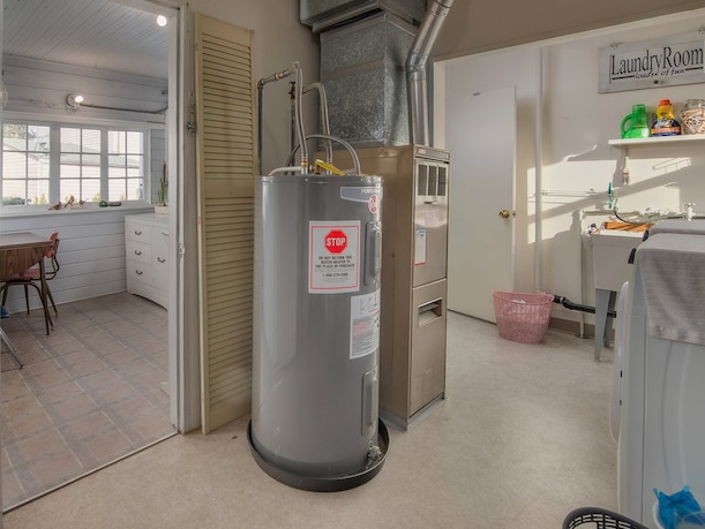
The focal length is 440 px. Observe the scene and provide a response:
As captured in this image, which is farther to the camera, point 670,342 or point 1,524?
point 1,524

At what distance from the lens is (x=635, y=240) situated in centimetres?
295

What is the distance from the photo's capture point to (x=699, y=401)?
109 cm

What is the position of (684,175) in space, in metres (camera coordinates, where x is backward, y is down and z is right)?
(-3.25, -0.66, 2.45)

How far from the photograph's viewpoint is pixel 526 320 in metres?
3.60

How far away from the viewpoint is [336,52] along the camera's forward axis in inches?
98.5

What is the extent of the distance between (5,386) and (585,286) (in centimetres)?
430

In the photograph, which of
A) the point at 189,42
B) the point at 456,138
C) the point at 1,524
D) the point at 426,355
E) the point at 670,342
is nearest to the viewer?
the point at 670,342

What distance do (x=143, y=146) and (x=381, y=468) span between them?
4.90 meters

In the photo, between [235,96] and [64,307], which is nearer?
[235,96]

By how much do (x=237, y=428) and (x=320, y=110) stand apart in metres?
1.86

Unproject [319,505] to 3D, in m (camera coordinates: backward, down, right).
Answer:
(-1.76, 0.95, -0.13)

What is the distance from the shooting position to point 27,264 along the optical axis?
3468mm

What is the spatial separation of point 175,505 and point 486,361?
2.27 metres

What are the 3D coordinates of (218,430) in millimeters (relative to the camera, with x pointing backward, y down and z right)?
(-2288, 852, -687)

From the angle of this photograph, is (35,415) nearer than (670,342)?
No

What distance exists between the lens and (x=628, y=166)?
3.45 m

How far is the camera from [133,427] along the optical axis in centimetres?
234

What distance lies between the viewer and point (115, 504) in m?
1.76

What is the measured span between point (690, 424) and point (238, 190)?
1971 mm

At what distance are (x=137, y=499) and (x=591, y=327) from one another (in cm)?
355

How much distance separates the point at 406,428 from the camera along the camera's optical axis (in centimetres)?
229

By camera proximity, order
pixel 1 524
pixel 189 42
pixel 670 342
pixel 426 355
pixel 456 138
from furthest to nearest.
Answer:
pixel 456 138 > pixel 426 355 > pixel 189 42 > pixel 1 524 > pixel 670 342
